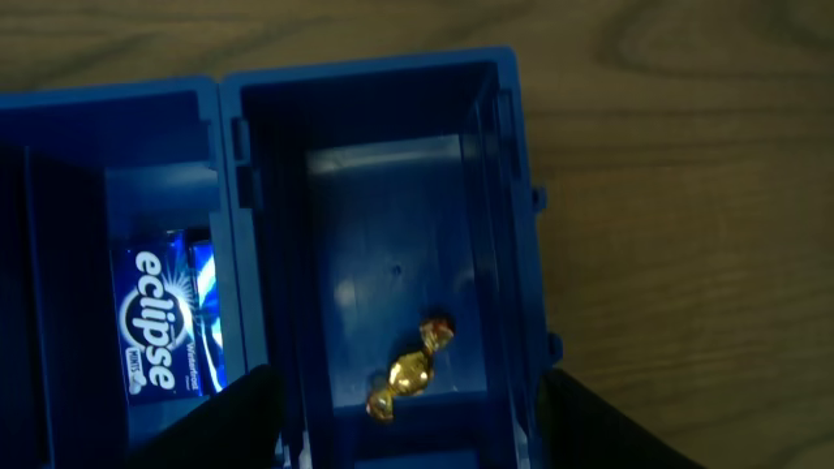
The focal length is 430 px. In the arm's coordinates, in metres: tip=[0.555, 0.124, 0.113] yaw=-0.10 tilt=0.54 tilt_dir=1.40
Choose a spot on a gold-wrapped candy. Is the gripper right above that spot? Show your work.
Gold-wrapped candy: at (416, 369)
Spot straight below the gripper: (407, 307)
Gap right in the picture ≈ 0.005 m
Gap up in the picture ≈ -0.029 m
Picture right, in the arm's axes = (cos(yaw), sin(yaw)) = (cos(-0.10), sin(-0.10)) = (0.995, -0.100)
Picture up, in the arm's axes = (-sin(yaw), cos(yaw)) = (0.100, 0.995)
Move = gap right × picture right + gap up × picture up = 0.005 × (0.995, -0.100) + (-0.029) × (0.100, 0.995) = (0.002, -0.029) m
Goal = tip + move = (0.555, 0.124) + (0.002, -0.029) = (0.557, 0.095) m
Distance to move = √(0.002² + (-0.029)²) = 0.029 m
Lined up (within 0.02 m)? 0.029 ≥ 0.02, so no
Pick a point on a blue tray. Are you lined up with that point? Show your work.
Blue tray: at (523, 235)
Spot straight below the gripper: (407, 307)
Gap right in the picture ≈ 0.036 m
Gap up in the picture ≈ 0.035 m
Picture right, in the arm's axes = (cos(yaw), sin(yaw)) = (cos(-0.10), sin(-0.10)) = (0.995, -0.100)
Picture up, in the arm's axes = (-sin(yaw), cos(yaw)) = (0.100, 0.995)
Move = gap right × picture right + gap up × picture up = 0.036 × (0.995, -0.100) + 0.035 × (0.100, 0.995) = (0.039, 0.031) m
Goal = tip + move = (0.555, 0.124) + (0.039, 0.031) = (0.594, 0.155) m
Distance to move = √(0.039² + 0.031²) = 0.050 m
Lined up (within 0.02 m)? 0.050 ≥ 0.02, so no
